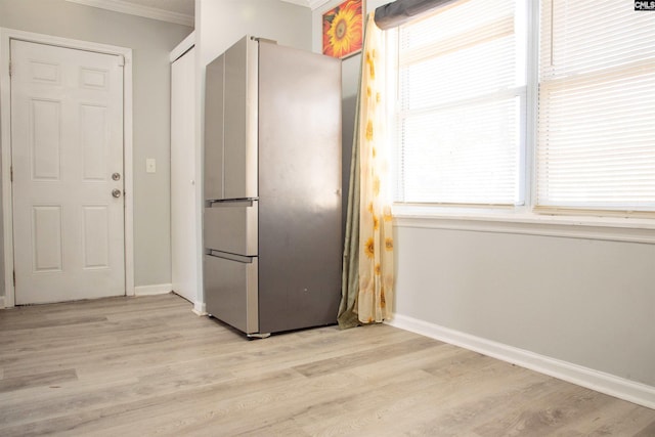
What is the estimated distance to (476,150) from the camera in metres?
2.48

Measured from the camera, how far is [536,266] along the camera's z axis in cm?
212

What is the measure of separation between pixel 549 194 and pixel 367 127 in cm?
114

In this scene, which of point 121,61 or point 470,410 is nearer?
point 470,410

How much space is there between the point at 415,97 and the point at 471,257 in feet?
3.50

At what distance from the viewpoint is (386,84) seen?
9.46 ft

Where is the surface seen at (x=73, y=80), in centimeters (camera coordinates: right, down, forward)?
(-201, -109, 364)

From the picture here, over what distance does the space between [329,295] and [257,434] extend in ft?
4.66

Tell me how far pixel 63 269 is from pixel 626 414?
373 cm

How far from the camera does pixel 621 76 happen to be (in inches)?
74.1

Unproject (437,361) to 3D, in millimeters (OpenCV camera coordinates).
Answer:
(532, 692, 2230)

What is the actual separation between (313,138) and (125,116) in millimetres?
1909

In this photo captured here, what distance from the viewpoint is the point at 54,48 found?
3568 mm

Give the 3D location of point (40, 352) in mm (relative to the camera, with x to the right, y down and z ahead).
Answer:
(-1472, 688, 2367)

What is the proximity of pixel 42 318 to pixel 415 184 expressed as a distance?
2.61m

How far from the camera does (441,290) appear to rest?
260 centimetres

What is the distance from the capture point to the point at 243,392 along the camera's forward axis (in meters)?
1.86

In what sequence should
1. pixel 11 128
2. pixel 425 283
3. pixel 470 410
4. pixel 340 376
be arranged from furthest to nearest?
1. pixel 11 128
2. pixel 425 283
3. pixel 340 376
4. pixel 470 410

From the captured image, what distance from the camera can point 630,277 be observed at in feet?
5.89

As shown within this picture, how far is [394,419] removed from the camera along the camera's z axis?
64.3 inches

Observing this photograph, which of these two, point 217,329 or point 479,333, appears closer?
point 479,333

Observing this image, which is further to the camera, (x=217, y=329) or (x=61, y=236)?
(x=61, y=236)

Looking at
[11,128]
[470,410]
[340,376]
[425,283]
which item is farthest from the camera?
[11,128]
